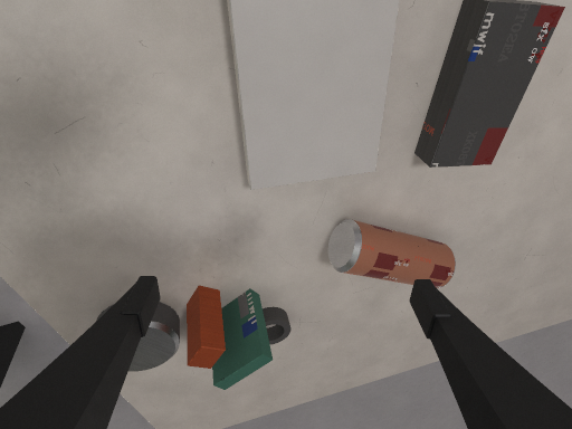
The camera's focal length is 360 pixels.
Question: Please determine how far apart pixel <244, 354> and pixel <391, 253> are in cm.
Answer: 17.4

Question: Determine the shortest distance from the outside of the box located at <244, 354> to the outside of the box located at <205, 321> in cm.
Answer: 1.3

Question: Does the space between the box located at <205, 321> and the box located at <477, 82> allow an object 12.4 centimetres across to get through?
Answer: yes

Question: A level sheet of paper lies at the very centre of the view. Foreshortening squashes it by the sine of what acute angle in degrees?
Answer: 51

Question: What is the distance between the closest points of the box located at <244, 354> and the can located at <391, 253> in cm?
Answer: 9.3

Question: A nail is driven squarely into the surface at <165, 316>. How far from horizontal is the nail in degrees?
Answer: 0

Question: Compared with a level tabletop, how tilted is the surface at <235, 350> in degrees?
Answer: 90

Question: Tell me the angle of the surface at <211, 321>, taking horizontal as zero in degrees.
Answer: 90

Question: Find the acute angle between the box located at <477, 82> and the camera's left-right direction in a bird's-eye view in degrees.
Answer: 86

